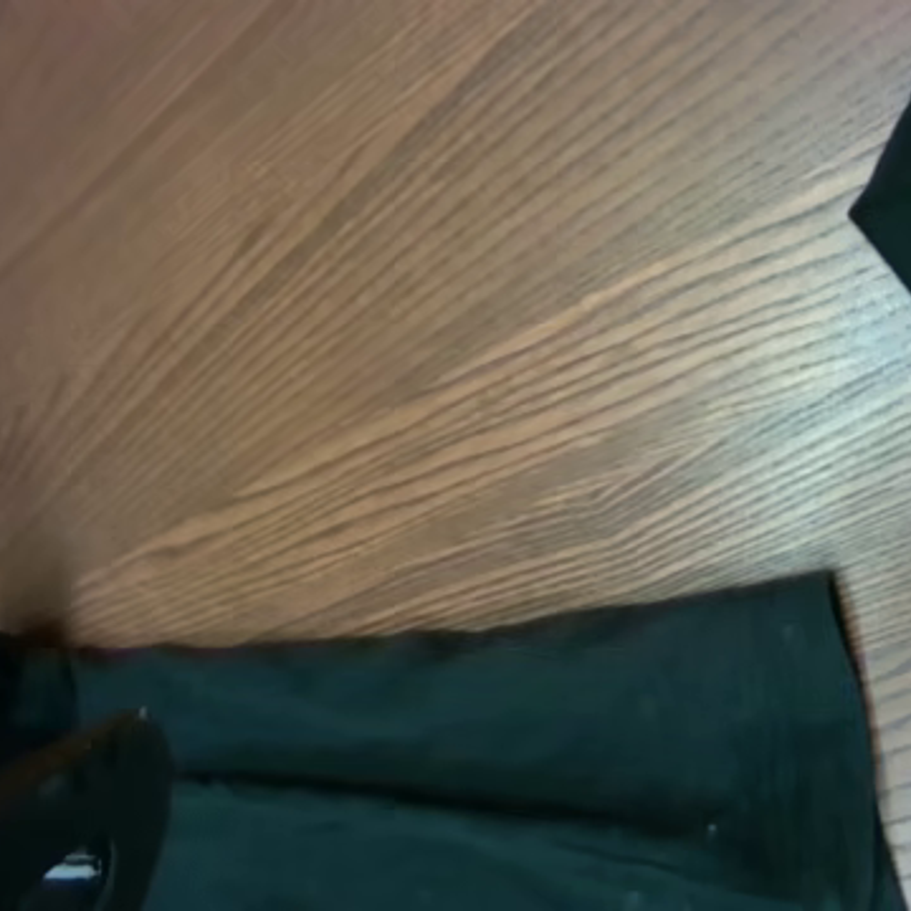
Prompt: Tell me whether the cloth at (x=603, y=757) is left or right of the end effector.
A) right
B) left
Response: A) right

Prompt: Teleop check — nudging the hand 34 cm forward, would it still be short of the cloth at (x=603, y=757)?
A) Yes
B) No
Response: B) No

